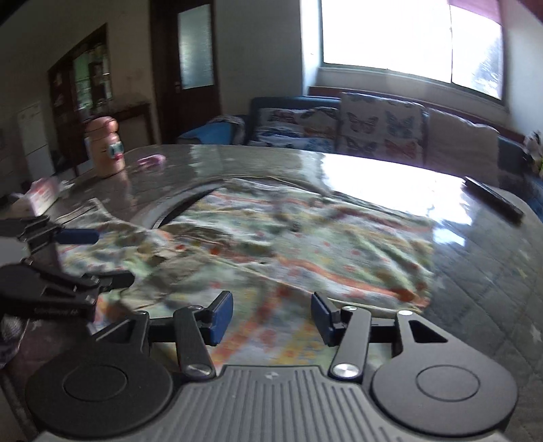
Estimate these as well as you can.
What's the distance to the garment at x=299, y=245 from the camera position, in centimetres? 27.7
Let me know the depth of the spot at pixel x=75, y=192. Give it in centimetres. 47.5
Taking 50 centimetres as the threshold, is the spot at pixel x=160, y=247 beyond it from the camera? nope
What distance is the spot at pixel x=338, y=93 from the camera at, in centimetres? 186.1
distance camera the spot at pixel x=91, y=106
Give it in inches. 107.0
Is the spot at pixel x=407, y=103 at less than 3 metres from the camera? yep
